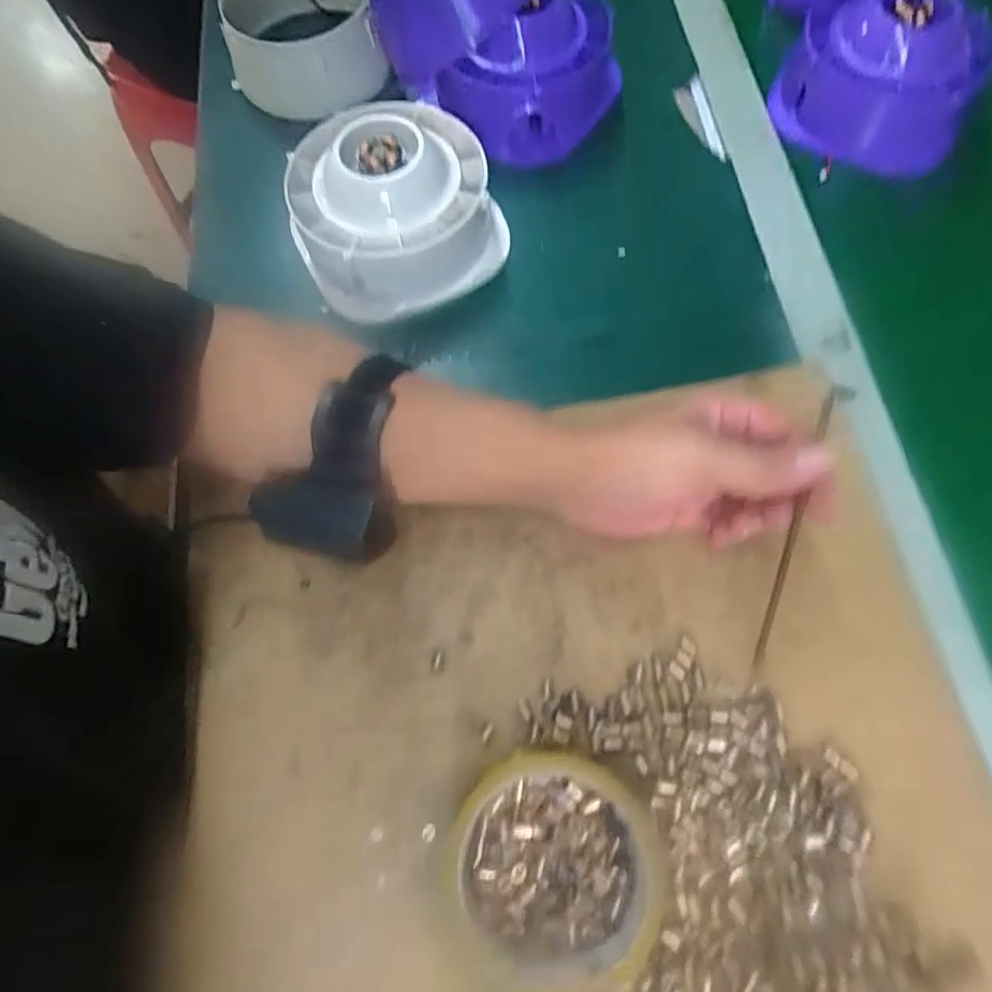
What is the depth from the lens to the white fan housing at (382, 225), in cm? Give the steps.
Edges: (359, 105), (428, 312)
Real size across the view ≈ 14.4 cm
Apparent size = √((428 − 359)² + (312 − 105)²) = 218 px
Focal length ≈ 610 px
Distance = focal length × real size / apparent size = 610 × 14.4 / 218 = 40.3 cm
